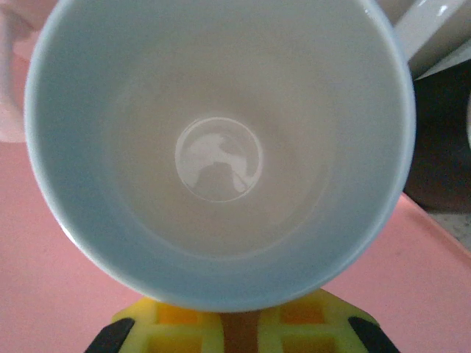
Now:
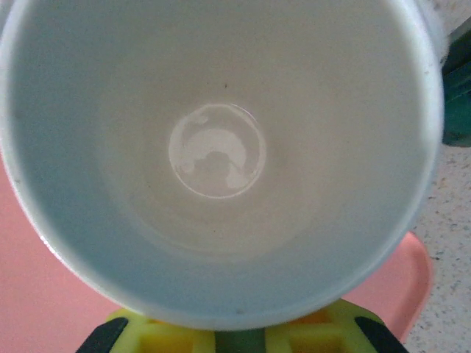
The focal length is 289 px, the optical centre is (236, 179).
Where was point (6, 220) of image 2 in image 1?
[40, 241]
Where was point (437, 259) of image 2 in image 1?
out of view
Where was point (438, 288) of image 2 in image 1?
out of view
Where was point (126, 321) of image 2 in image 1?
on the gripper
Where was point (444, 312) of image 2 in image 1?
out of view
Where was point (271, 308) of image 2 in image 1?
on the gripper
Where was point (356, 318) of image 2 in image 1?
on the gripper
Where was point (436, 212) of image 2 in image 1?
out of view
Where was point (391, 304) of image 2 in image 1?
out of view
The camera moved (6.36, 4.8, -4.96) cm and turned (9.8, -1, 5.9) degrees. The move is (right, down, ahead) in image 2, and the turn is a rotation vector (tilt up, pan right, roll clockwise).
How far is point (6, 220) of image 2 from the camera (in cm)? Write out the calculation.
Match in image 1: (40, 241)
Lens distortion: small
With the camera's turn undone = (40, 241) rotated by (-9.8, 1, -5.9) degrees = (46, 315)
Shift in y = 315 − 220 = 95 px
Pixels from centre = 315 − 179 = 136 px
Depth = (focal length × move down − pixels from centre × move ahead) / shift = (289 × 4.8 − 136 × (-4.96)) / 95 = (1387.2 − (-674.56)) / 95 = 2061.76 / 95 = 21.7 cm
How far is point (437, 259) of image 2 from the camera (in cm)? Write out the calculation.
Match in image 1: out of view, so can't triangulate
Estimated depth ≈ 21.4 cm
